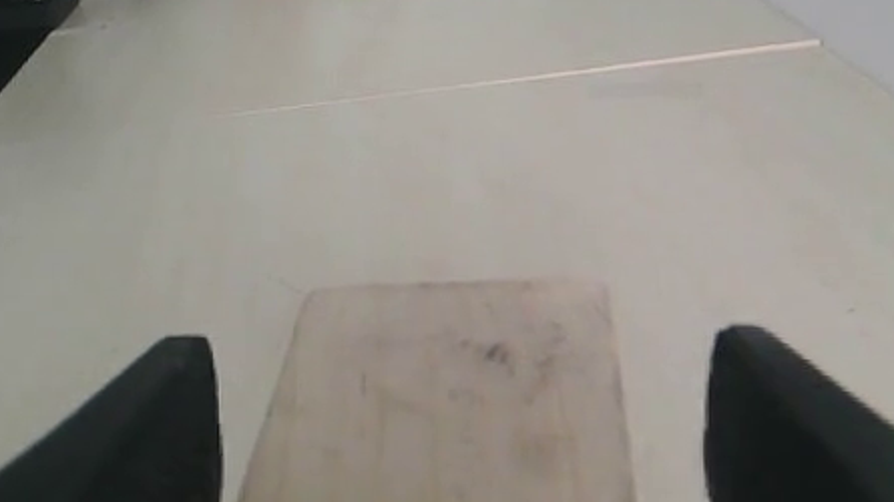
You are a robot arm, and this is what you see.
how far to the small cube at (444, 430) from the fingertips -> 5 mm
